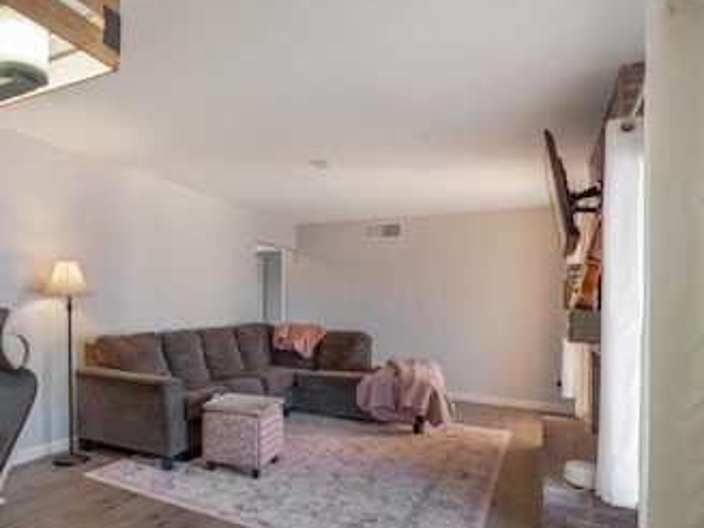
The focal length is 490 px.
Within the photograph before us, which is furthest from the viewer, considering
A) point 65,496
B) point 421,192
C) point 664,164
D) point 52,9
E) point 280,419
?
point 421,192

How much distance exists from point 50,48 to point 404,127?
2.37 metres

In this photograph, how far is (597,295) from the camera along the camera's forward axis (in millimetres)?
2982

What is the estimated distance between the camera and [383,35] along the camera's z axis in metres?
2.24

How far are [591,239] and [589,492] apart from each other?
1.41 m

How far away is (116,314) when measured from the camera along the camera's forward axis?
401cm

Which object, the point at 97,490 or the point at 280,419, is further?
the point at 280,419

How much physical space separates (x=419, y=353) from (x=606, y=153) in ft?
14.0

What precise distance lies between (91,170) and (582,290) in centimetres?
364

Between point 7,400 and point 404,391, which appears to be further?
point 404,391

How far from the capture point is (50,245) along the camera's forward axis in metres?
3.40

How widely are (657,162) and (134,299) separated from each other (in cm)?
397

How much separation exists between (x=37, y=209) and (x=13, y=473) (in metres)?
1.86

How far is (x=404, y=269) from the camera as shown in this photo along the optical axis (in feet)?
21.5

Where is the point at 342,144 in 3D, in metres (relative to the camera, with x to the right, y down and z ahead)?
(-0.12, -0.86, 3.70)

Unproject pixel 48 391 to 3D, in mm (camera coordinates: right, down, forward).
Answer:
(-2308, 968, 3309)

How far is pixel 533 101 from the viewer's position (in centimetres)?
304

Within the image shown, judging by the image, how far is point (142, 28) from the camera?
6.65ft

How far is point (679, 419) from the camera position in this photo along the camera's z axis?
1.42m

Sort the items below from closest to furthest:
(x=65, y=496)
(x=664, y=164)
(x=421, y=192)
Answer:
(x=664, y=164) → (x=65, y=496) → (x=421, y=192)

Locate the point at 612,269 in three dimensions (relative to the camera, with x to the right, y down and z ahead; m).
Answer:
(1.06, 0.04, 2.30)

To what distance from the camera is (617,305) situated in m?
2.28

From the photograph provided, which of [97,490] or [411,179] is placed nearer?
[97,490]
